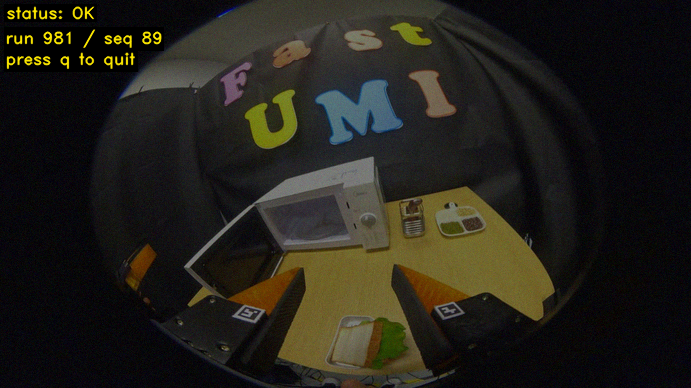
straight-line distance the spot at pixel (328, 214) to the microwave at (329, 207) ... 3.4 cm
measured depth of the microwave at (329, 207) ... 59.0 cm
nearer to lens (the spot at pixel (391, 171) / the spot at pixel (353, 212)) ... the spot at pixel (353, 212)
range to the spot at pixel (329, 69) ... 62.0 cm
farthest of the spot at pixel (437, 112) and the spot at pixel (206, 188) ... the spot at pixel (206, 188)
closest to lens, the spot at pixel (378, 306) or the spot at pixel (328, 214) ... the spot at pixel (378, 306)
